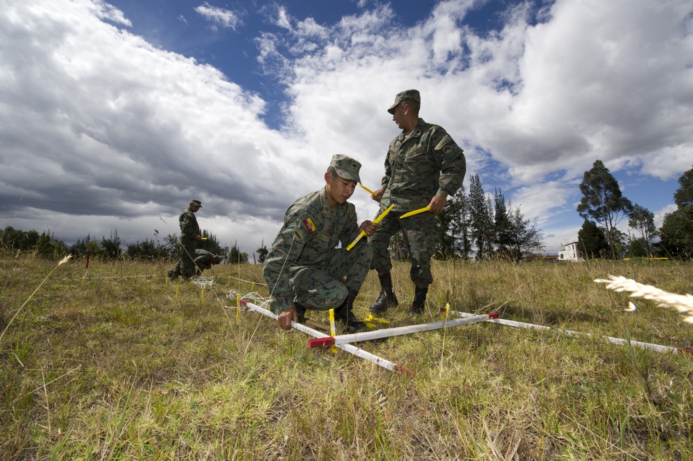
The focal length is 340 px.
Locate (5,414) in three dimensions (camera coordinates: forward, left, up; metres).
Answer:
(1.67, 1.70, -0.91)

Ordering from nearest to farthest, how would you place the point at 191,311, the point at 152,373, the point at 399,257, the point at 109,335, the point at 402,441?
1. the point at 402,441
2. the point at 152,373
3. the point at 109,335
4. the point at 191,311
5. the point at 399,257

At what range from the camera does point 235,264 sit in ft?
36.8

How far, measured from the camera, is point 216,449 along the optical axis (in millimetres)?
1400

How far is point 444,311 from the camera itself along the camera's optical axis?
12.5 feet

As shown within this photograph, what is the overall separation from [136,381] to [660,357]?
3267mm

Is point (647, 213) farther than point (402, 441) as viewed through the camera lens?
Yes

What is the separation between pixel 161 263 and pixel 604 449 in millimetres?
10434

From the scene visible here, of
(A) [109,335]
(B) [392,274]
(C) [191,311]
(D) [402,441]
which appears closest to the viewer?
(D) [402,441]

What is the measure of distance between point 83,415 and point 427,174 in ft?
11.9

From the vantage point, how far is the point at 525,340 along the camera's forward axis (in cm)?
250

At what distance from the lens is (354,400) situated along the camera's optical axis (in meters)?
1.65

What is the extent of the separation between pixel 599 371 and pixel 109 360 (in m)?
3.11

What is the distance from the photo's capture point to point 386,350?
2.54 metres

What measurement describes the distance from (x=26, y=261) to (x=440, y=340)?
26.7 ft

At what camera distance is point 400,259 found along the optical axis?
10625 millimetres

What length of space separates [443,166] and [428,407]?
2746mm

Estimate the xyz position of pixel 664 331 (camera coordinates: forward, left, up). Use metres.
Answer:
(2.93, -2.78, -0.88)

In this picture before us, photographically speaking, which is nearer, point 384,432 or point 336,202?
point 384,432

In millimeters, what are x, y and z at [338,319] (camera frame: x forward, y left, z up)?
(3535, 88, -943)

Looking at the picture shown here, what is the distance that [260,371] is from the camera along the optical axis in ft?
7.03

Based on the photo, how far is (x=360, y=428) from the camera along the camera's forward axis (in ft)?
4.99

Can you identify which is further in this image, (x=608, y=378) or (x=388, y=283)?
(x=388, y=283)
